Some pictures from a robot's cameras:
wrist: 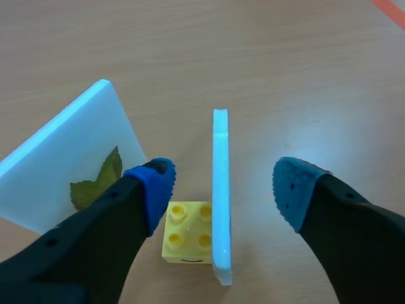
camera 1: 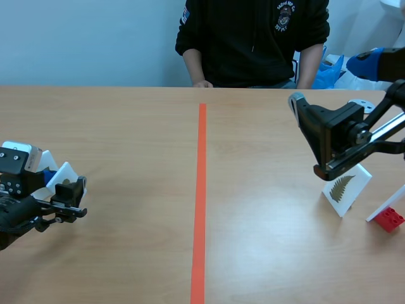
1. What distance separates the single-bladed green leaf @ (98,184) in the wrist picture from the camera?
123 mm
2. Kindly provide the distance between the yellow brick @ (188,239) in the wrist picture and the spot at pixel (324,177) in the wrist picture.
77 mm
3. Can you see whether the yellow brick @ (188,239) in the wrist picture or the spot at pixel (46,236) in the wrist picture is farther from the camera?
The yellow brick @ (188,239) in the wrist picture
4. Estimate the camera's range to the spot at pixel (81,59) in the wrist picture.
252 mm
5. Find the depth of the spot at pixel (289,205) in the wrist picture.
123 mm
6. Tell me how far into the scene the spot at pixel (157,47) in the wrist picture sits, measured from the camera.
255 mm
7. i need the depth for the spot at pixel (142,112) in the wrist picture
208 mm
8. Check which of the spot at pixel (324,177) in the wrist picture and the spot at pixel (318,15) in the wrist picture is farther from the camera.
The spot at pixel (318,15) in the wrist picture
